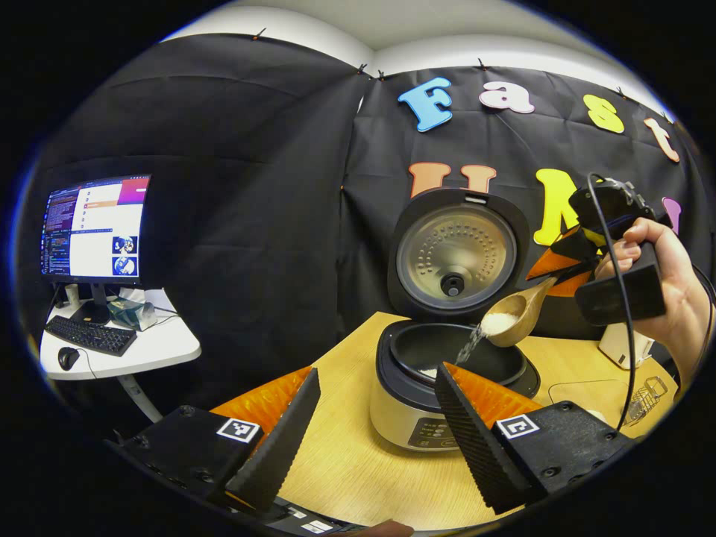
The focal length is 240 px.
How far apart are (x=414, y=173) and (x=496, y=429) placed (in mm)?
891

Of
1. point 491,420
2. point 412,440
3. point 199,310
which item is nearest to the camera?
point 491,420

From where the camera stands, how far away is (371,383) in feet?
1.307

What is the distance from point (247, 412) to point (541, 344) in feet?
2.533

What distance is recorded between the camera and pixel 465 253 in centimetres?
33.2

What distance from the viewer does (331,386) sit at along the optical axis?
384 mm

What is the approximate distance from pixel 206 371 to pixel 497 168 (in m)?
1.342

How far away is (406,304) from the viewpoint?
369mm

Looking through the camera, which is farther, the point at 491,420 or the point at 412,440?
the point at 412,440

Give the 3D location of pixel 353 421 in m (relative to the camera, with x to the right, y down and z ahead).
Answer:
(-0.013, 0.267, 0.293)

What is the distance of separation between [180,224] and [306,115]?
0.655 metres

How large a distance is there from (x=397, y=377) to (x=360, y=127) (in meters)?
1.068

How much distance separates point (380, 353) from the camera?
0.916 ft

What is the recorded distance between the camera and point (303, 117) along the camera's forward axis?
0.737m

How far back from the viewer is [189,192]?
56.9 cm

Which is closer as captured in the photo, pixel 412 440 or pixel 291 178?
pixel 412 440

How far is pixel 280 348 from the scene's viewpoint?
87.6 centimetres

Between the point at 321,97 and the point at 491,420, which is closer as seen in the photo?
the point at 491,420

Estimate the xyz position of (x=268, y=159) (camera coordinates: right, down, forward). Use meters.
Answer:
(-0.324, -0.432, 0.714)

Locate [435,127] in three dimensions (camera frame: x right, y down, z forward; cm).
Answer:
(28.8, -63.4, 74.2)

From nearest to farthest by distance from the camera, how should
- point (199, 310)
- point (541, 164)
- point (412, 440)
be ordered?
point (412, 440), point (541, 164), point (199, 310)

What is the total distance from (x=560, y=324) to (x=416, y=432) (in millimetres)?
695

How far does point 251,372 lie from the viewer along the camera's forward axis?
0.816m
